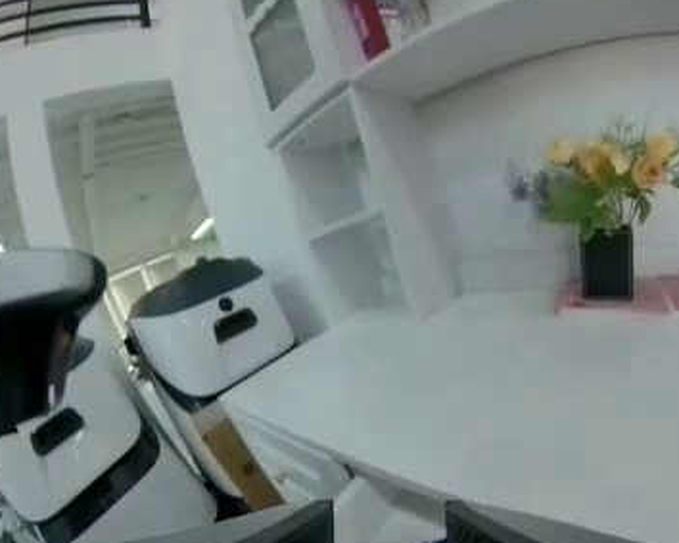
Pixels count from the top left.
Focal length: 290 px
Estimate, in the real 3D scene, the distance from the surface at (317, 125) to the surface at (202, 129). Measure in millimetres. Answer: about 1139 millimetres
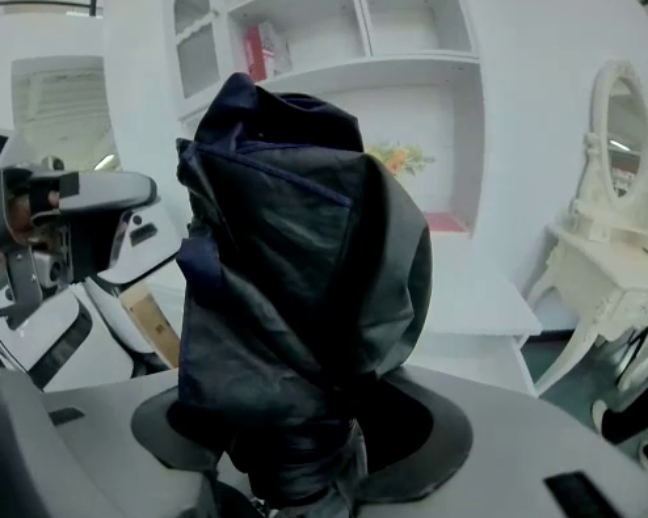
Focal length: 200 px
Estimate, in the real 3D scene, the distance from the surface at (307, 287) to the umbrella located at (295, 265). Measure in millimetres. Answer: about 9 millimetres
